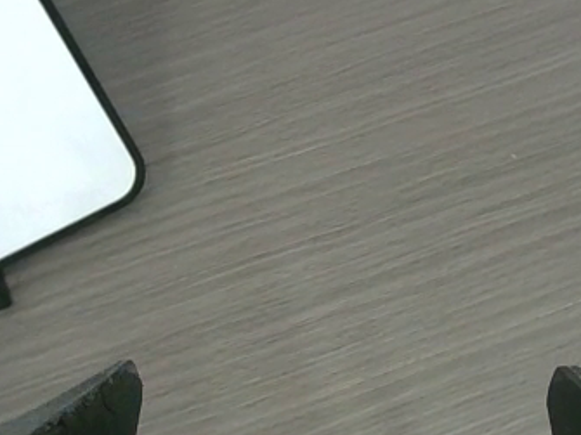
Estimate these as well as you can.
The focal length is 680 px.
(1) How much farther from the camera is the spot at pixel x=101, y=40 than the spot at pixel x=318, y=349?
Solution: Around 131 mm deeper.
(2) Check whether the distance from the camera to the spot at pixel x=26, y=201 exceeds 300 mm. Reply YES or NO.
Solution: YES.
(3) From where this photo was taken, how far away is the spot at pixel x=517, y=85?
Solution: 457 mm.
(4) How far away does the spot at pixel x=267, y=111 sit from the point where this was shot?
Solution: It's 477 mm away.
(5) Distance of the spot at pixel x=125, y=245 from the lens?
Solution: Around 447 mm.
